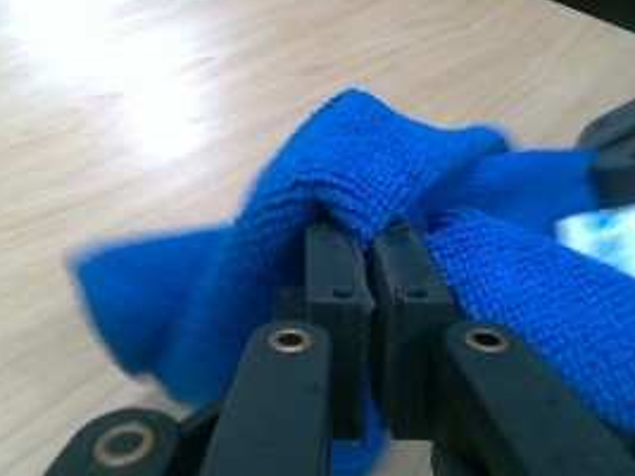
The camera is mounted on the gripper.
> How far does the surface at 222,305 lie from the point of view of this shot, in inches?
4.6 inches.
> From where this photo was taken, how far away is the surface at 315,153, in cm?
11.1 centimetres.
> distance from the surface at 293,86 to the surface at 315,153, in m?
0.234 metres.
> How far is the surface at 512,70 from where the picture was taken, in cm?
37.7 centimetres.
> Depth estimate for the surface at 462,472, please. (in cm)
7.0 centimetres.
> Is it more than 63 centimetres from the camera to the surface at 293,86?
No.
